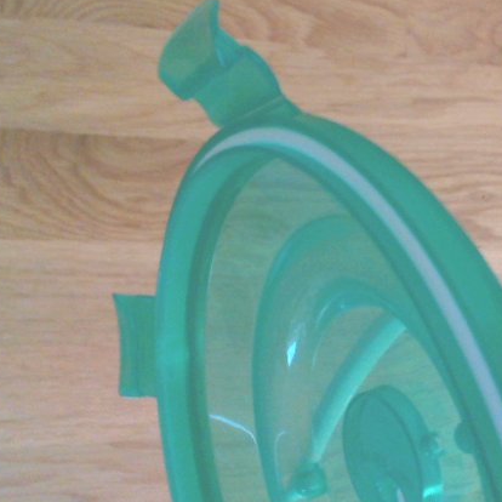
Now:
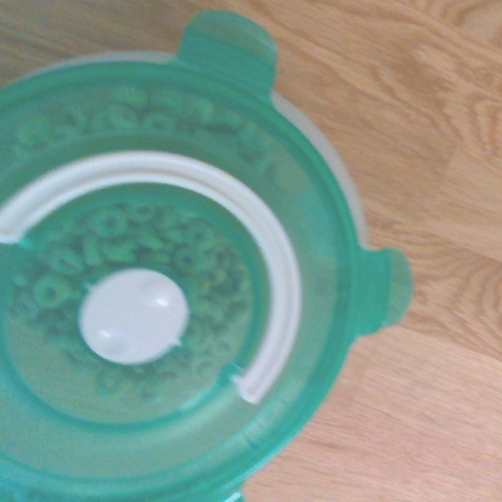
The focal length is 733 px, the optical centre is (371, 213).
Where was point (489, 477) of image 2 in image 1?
[88, 367]
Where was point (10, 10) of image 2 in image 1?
out of view
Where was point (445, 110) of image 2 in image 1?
out of view
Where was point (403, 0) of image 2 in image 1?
out of view
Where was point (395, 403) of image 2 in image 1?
out of view
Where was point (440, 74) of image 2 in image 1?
out of view
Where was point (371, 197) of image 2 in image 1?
out of view
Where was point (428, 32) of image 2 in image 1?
out of view
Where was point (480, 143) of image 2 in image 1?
out of view
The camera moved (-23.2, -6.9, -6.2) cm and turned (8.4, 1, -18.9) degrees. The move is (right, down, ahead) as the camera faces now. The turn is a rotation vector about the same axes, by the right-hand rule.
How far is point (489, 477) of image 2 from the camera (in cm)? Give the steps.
Match in image 1: (88, 367)
Lens distortion: small
With the camera's turn undone = (88, 367) rotated by (-8.4, -1, 18.9) degrees = (10, 375)
Shift in x = 10 - 489 = -479 px
Pixels from centre = 10 - 371 = -361 px
Depth = (focal length * move right - pixels from centre * move ahead) / shift = (733 * (-23.2) - (-361) * (-6.2)) / (-479) = (-17005.6 - 2238.2) / (-479) = -19243.8 / (-479) = 40.2 cm
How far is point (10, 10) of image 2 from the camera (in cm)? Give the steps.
Match in image 1: out of view, so can't triangulate
Depth by eye ≈ 31.5 cm
